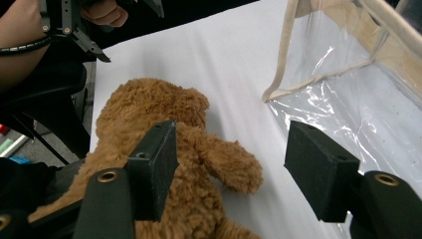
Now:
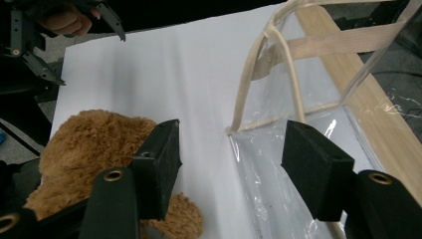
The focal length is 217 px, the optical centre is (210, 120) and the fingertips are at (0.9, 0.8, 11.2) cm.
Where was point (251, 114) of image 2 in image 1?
[284, 81]
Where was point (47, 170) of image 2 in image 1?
[105, 130]
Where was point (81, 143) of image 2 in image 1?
[137, 98]
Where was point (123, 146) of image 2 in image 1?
[175, 102]
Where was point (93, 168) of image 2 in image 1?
[152, 116]
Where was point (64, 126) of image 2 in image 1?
[116, 91]
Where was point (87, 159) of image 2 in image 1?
[144, 111]
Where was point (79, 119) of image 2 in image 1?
[130, 84]
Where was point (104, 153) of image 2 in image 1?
[159, 106]
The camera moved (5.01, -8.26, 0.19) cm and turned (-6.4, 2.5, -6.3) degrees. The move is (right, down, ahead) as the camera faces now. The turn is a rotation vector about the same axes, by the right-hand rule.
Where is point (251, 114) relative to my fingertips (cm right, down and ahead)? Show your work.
In image 1: (284, 81)
Lens distortion: small
With the camera's turn undone = (284, 81) rotated by (6.4, -2.5, 6.3) degrees = (280, 64)
Disparity in y = 64 - 114 = -50 px
Pixels from centre = 64 - 120 = -56 px
Depth = (focal length × move down - pixels from centre × move ahead) / disparity = (217 × (-8.26) - (-56) × 0.19) / (-50) = (-1792.42 - (-10.64)) / (-50) = -1781.78 / (-50) = 35.6 cm
Right of the camera = (x - centre x) × depth / focal length = (251 - 210) × 35.6 / 217 = 6.7 cm
Down from the camera = (y - centre y) × depth / focal length = (114 - 120) × 35.6 / 217 = -1.0 cm
Offset = (right, down, depth) - fingertips = (6.7, -1.0, 35.6) - (0.9, 0.8, 11.2) = (5.8, -1.8, 24.4) cm
Is that point where the fingertips would close? no
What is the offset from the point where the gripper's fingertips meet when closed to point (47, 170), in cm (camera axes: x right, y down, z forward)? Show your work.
In image 1: (105, 130)
Lens distortion: small
With the camera's turn undone = (105, 130) rotated by (6.4, -2.5, 6.3) degrees = (93, 93)
Disparity in y = 93 - 170 = -77 px
Pixels from centre = 93 - 120 = -27 px
Depth = (focal length × move down - pixels from centre × move ahead) / disparity = (217 × (-8.26) - (-27) × 0.19) / (-77) = (-1792.42 - (-5.13)) / (-77) = -1787.29 / (-77) = 23.2 cm
Right of the camera ≈ -17.7 cm
Down from the camera ≈ 5.5 cm
Offset = (right, down, depth) - fingertips = (-17.7, 5.5, 23.2) - (0.9, 0.8, 11.2) = (-18.6, 4.7, 12.0) cm
Is that point where the fingertips would close? no
